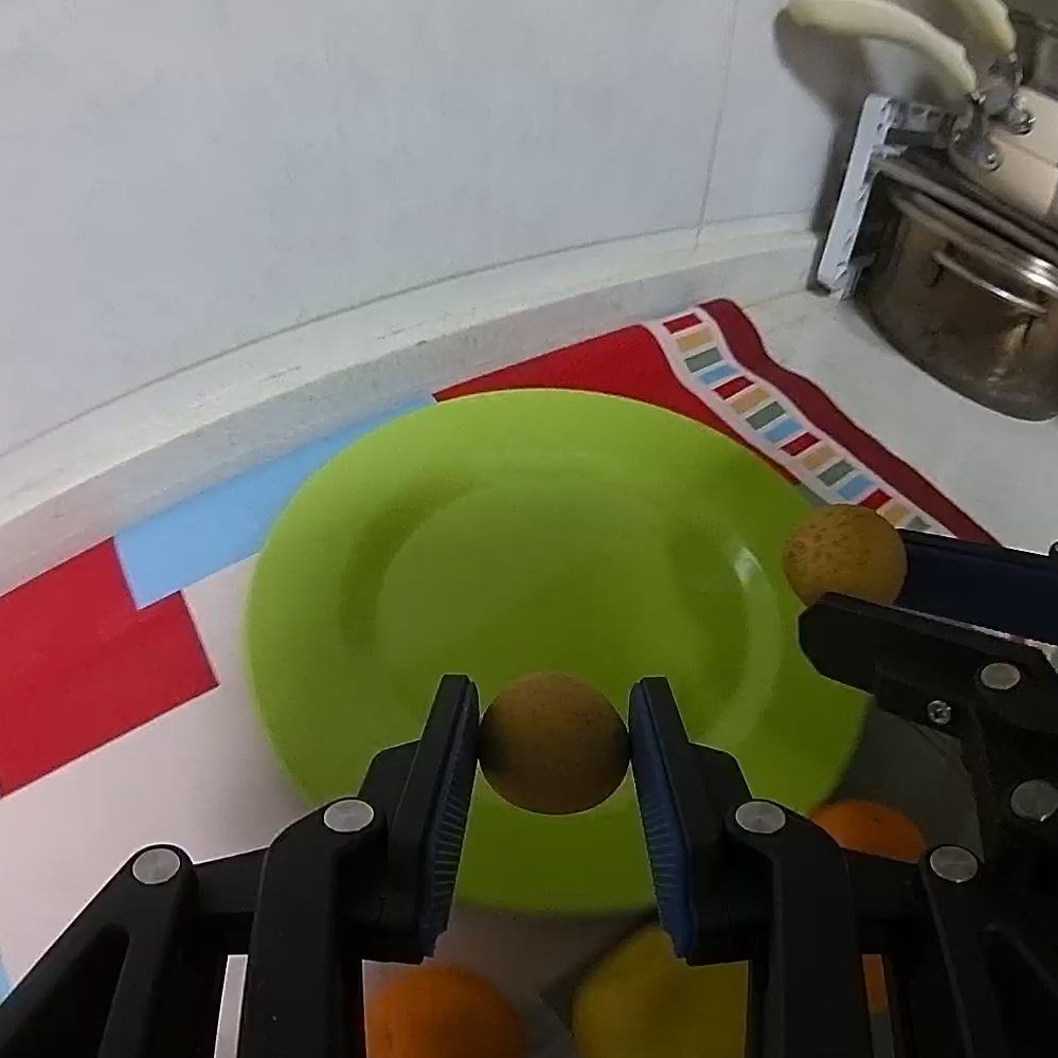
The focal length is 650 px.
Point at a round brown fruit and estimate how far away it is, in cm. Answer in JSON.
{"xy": [554, 741], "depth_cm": 10.7}
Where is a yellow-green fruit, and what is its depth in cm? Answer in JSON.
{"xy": [656, 1018], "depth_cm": 11.0}
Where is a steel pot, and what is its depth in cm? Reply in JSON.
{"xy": [984, 319], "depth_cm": 33.5}
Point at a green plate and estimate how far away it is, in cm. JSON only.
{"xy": [560, 552], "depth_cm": 25.1}
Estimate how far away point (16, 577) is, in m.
0.203
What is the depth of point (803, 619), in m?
0.125
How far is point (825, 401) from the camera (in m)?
0.343
